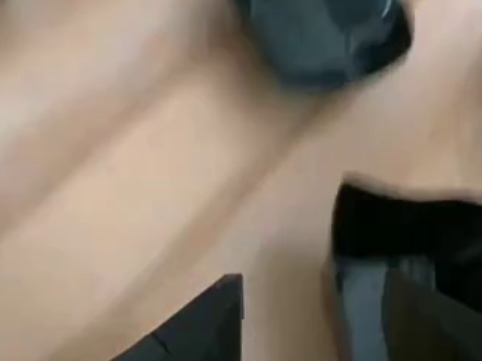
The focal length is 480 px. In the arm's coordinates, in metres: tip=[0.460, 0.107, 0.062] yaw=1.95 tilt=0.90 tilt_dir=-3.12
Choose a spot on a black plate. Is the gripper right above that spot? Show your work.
Black plate: at (439, 257)
Where the gripper would land: (224, 338)
Gap right in the image ≈ 0.063 m
Gap up in the image ≈ 0.026 m
Image right, in the arm's axes = (cos(yaw), sin(yaw)) = (cos(1.95), sin(1.95)) = (-0.370, 0.929)
Image up, in the arm's axes = (-sin(yaw), cos(yaw)) = (-0.929, -0.370)
Move = gap right · image right + gap up · image up = 0.063 · (-0.370, 0.929) + 0.026 · (-0.929, -0.370) = (-0.047, 0.049) m
Target = tip + move = (0.460, 0.107) + (-0.047, 0.049) = (0.413, 0.156) m
Distance to move = √((-0.047)² + 0.049²) = 0.068 m
Lined up (within 0.02 m)? 0.068 ≥ 0.02, so no
